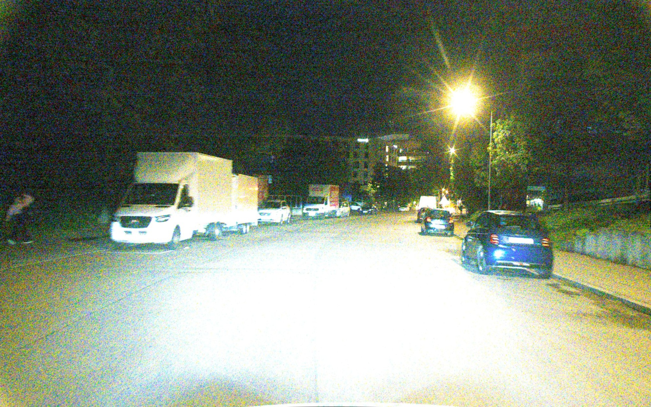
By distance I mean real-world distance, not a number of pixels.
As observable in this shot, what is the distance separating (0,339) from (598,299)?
9.62m

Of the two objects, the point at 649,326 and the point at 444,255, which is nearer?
the point at 649,326

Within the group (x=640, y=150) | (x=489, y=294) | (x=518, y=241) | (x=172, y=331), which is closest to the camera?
(x=172, y=331)

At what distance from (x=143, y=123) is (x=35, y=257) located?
12082 millimetres

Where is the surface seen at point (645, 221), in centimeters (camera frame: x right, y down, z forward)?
(908, 60, 1580)

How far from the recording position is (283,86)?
3726 centimetres

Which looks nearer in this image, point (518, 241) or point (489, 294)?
point (489, 294)

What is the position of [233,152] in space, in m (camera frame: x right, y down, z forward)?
(-6.29, -2.96, 35.25)

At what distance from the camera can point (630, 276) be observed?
41.2 feet

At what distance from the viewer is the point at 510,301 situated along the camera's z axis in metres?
9.56

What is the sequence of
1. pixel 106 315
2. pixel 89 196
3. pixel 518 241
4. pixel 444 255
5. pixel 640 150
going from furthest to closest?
pixel 640 150
pixel 89 196
pixel 444 255
pixel 518 241
pixel 106 315

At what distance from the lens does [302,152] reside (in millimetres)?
60149

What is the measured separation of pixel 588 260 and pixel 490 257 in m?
4.93

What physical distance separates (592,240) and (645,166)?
34676mm

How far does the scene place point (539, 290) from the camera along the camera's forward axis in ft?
36.4

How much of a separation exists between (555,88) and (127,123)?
62.6 feet

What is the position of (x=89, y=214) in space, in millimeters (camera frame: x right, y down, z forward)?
(-10416, 609, 23655)

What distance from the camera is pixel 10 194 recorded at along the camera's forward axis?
20.6 meters

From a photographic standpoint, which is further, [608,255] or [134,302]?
[608,255]

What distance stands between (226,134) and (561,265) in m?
23.2

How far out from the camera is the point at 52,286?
9.92 metres

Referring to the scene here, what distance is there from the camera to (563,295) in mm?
10524

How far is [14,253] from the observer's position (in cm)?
1533
